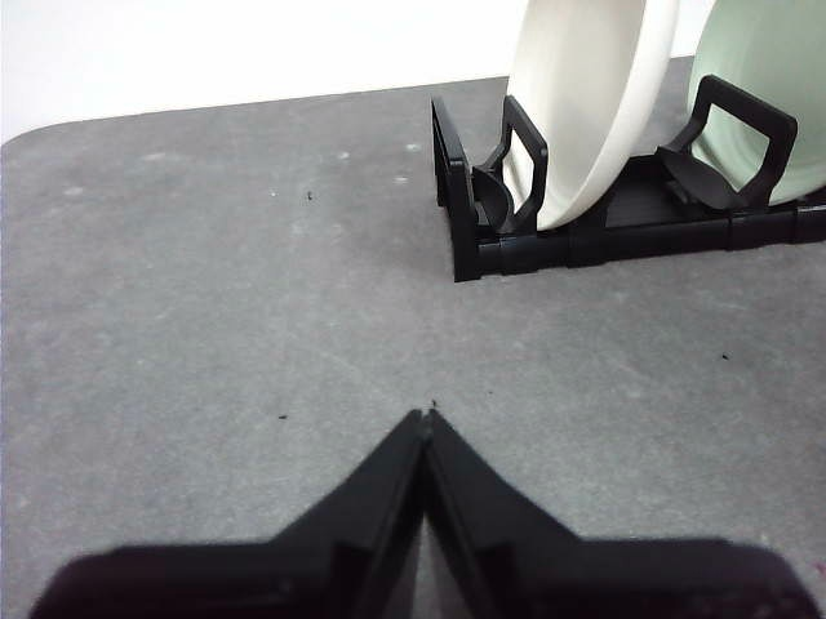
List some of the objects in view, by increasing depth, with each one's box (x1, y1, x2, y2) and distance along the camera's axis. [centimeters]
white plate: [503, 0, 679, 230], 36.8 cm
light green plate: [688, 0, 826, 204], 39.0 cm

